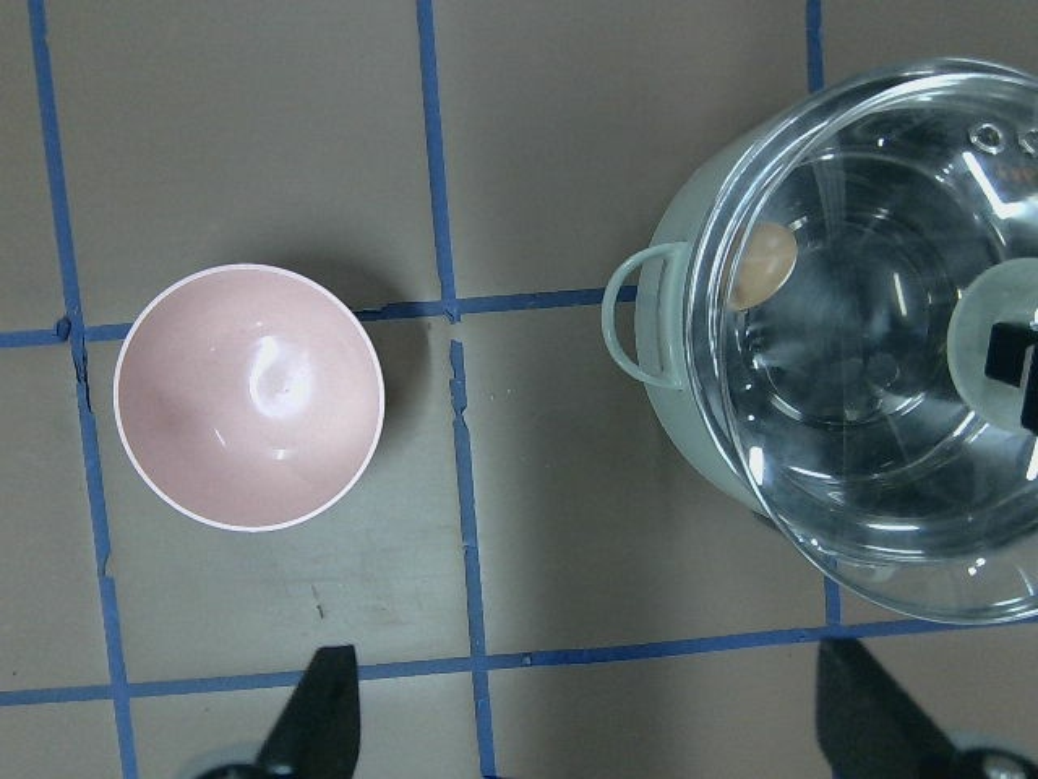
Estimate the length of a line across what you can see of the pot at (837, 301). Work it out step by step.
Actual size ≈ 22.7 cm
Edge pixels: (819, 93), (819, 567)
Apparent size = 567 - 93 = 474 px
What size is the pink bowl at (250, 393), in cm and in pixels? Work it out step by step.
Actual size ≈ 14.3 cm
Edge pixels: (114, 397), (383, 397)
Apparent size = 383 - 114 = 269 px
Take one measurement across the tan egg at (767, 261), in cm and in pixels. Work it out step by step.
Actual size ≈ 4.8 cm
Edge pixels: (747, 307), (783, 225)
Apparent size = sqrt((783 - 747)^2 + (307 - 225)^2) = 90 px
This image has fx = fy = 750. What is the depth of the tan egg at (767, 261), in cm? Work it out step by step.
Depth = focal length * actual size / apparent size = 750 * 4.8 / 90 = 40.0 cm
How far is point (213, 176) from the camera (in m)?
0.47
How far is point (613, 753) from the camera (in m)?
0.51
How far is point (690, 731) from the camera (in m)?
0.51
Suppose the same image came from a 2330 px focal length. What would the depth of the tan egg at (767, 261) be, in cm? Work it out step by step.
Depth = focal length * actual size / apparent size = 2330 * 4.8 / 90 = 124.3 cm
